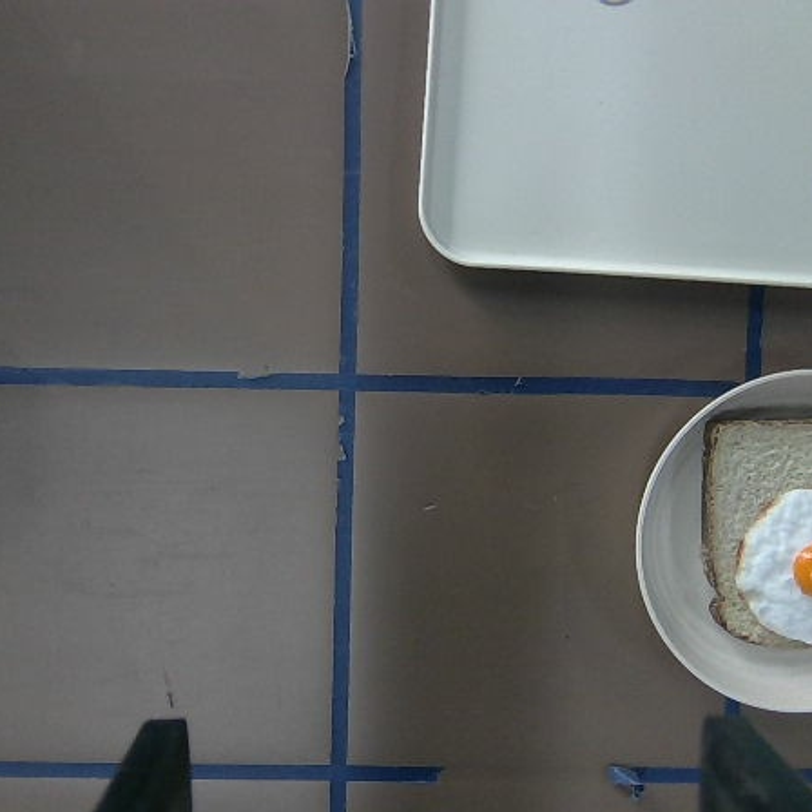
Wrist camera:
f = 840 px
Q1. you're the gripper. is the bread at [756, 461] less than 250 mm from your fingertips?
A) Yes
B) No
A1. B

